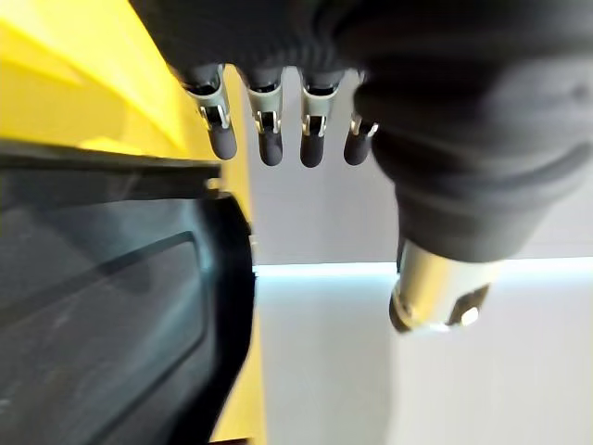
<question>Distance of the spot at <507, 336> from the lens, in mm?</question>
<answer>606 millimeters or so.</answer>
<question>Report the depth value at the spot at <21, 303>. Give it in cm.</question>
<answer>It's roughly 8.6 centimeters from the lens.</answer>
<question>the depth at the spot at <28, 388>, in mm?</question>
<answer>The spot at <28, 388> sits about 85 millimeters away.</answer>
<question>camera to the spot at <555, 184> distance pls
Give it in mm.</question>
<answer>The depth is 46 millimeters.</answer>
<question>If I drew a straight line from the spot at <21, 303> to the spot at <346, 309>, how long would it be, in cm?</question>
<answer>It comes to 59.0 centimeters.</answer>
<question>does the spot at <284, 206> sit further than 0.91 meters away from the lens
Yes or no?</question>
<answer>No.</answer>
